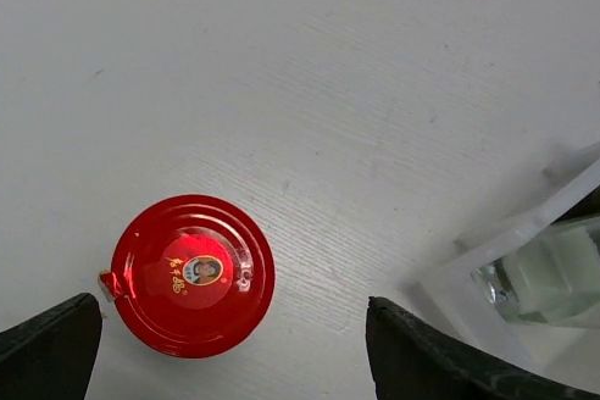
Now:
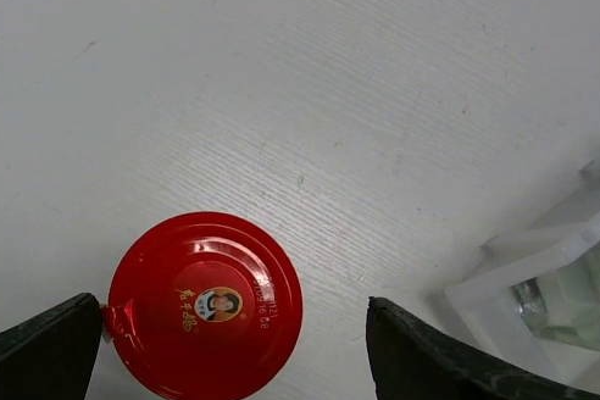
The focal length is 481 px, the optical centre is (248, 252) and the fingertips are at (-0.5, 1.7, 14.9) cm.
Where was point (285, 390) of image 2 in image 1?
[276, 377]
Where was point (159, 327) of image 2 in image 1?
[153, 290]
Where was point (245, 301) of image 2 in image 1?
[225, 268]
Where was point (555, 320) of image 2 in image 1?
[526, 307]
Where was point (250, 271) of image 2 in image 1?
[229, 243]
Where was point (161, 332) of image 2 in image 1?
[155, 294]
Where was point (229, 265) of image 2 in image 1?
[212, 237]
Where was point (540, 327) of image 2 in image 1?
[514, 316]
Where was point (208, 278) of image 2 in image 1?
[194, 249]
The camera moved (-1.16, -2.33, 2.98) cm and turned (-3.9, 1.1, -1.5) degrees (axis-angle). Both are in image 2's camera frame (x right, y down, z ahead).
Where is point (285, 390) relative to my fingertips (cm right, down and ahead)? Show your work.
In image 1: (276, 377)
Lens distortion: small
Corrected for the turn = (276, 377) rotated by (3.9, -1.1, 1.5) degrees = (264, 343)
Disparity in y = 343 - 390 = -47 px
Pixels from centre = 343 - 252 = 91 px
Depth = (focal length * move down - pixels from centre * move ahead) / disparity = (481 * (-2.33) - 91 * 2.98) / (-47) = (-1120.73 - 271.18) / (-47) = -1391.91 / (-47) = 29.6 cm
Right of the camera = (x - centre x) * depth / focal length = (285 - 248) * 29.6 / 481 = 2.3 cm
Down from the camera = (y - centre y) * depth / focal length = (390 - 252) * 29.6 / 481 = 8.5 cm
Offset = (right, down, depth) - fingertips = (2.3, 8.5, 29.6) - (-0.5, 1.7, 14.9) = (2.8, 6.8, 14.7) cm
Between the fingers? no
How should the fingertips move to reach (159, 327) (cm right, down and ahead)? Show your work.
In image 1: (153, 290)
Lens distortion: small
Corrected for the turn = (153, 290) rotated by (3.9, -1.1, 1.5) degrees = (143, 255)
Disparity in y = 255 - 327 = -72 px
Pixels from centre = 255 - 252 = 3 px
Depth = (focal length * move down - pixels from centre * move ahead) / disparity = (481 * (-2.33) - 3 * 2.98) / (-72) = (-1120.73 - 8.94) / (-72) = -1129.67 / (-72) = 15.7 cm
Right of the camera = (x - centre x) * depth / focal length = (159 - 248) * 15.7 / 481 = -2.9 cm
Down from the camera = (y - centre y) * depth / focal length = (327 - 252) * 15.7 / 481 = 2.4 cm
Offset = (right, down, depth) - fingertips = (-2.9, 2.4, 15.7) - (-0.5, 1.7, 14.9) = (-2.4, 0.7, 0.8) cm
Between the fingers? maybe
